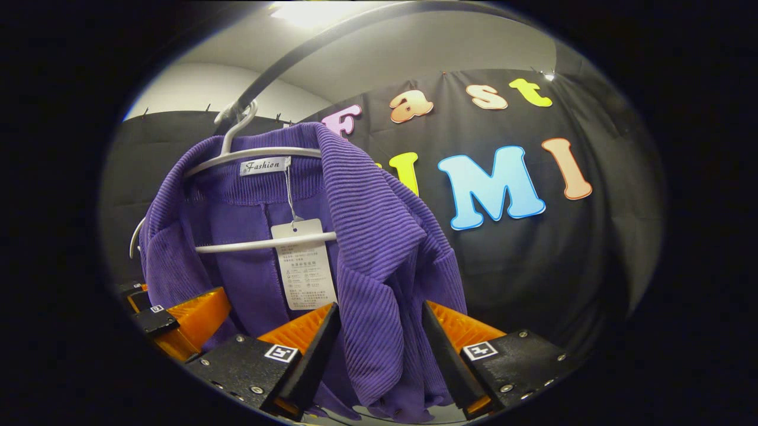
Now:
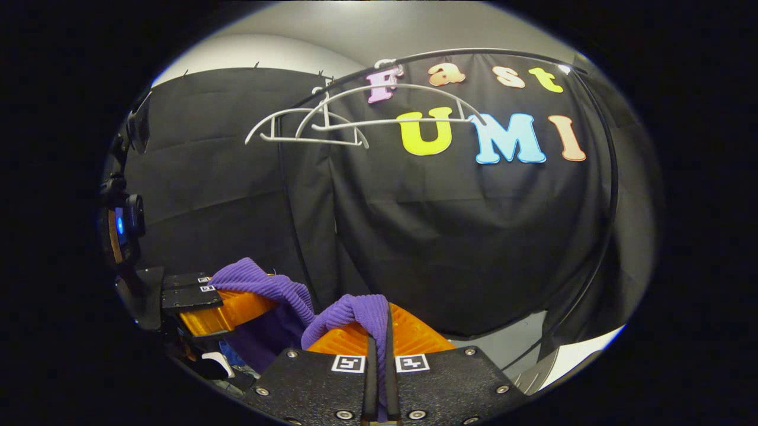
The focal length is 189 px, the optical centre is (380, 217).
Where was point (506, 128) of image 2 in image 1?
[489, 171]
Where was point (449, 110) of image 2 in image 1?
[414, 156]
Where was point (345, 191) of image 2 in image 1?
hidden
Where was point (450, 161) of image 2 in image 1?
hidden
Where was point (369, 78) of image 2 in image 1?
[325, 121]
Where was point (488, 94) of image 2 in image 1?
[463, 126]
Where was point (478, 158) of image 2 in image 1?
[454, 224]
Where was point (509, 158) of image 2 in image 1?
[496, 217]
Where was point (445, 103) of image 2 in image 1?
[410, 147]
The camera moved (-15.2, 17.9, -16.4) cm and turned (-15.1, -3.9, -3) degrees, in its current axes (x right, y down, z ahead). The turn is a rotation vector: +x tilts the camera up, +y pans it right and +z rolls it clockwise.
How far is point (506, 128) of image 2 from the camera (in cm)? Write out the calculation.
In image 1: (489, 171)
Lens distortion: too large to triangulate
Depth ≈ 65.7 cm
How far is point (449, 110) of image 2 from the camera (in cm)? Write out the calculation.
In image 1: (414, 156)
Lens distortion: too large to triangulate
Depth ≈ 80.1 cm
